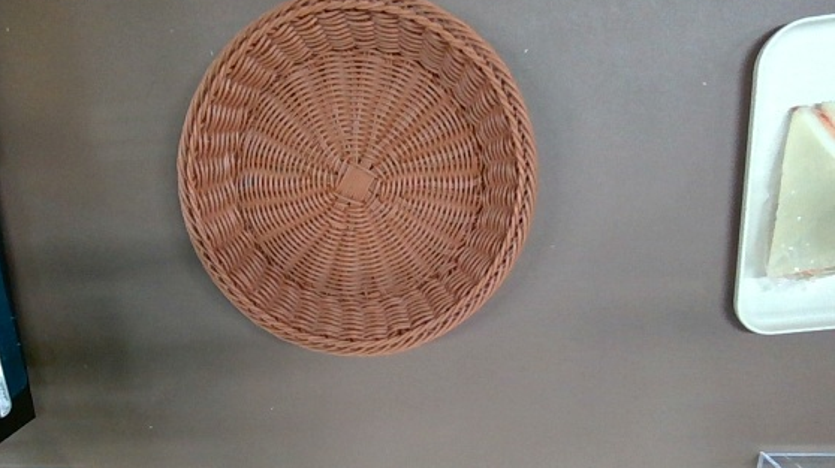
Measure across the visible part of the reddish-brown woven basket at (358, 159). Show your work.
Real size ≈ 28.9 cm
Opposite edges: (178, 171), (534, 171)
Size in pixels = 534 − 178 = 356 px
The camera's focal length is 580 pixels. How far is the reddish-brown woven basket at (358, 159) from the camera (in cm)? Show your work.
Depth = focal length × real size / size in pixels = 580 × 28.9 / 356 = 47.1 cm
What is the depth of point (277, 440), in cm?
61.6
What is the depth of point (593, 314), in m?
0.55
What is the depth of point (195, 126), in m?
0.47
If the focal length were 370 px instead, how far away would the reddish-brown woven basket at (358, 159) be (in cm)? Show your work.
Depth = focal length × real size / size in pixels = 370 × 28.9 / 356 = 30.0 cm
